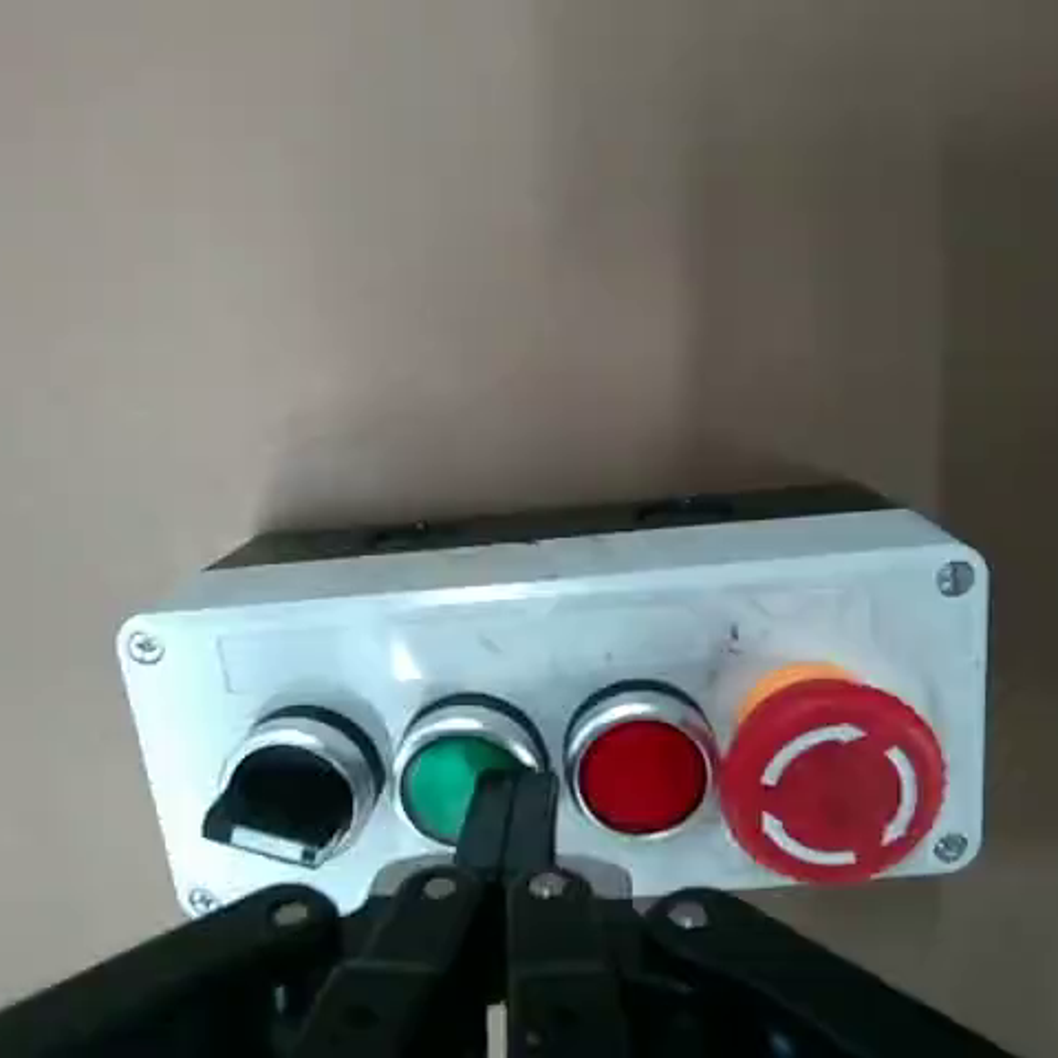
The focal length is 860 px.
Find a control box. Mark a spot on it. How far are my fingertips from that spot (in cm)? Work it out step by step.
Where the fingertips would meet: pixel (520, 818), depth ≈ 15.6 cm
Control box: pixel (746, 673), depth ≈ 16.4 cm
Ahead = object depth - fingertip depth = 16.4 - 15.6 = 0.8 cm
Right of the fingertips ≈ 4.3 cm
Down from the fingertips ≈ -2.5 cm
Total distance = sqrt(ahead^2 + right^2 + down^2) = sqrt(0.8^2 + 4.3^2 + (-2.5)^2) = 5.0 cm
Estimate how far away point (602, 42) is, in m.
0.199
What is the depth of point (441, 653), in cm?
16.5
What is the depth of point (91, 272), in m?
0.214
